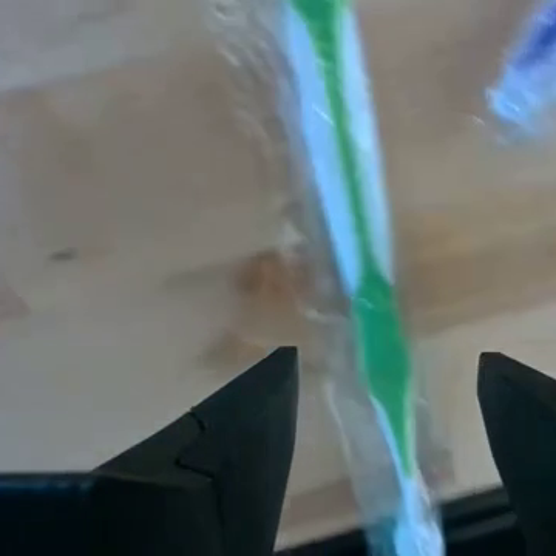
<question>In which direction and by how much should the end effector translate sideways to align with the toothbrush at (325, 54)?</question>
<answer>0.014 m to the left</answer>
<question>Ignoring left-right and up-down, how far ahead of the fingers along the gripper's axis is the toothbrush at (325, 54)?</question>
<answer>0.008 m</answer>
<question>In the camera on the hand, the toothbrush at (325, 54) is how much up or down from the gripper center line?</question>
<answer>0.064 m up</answer>
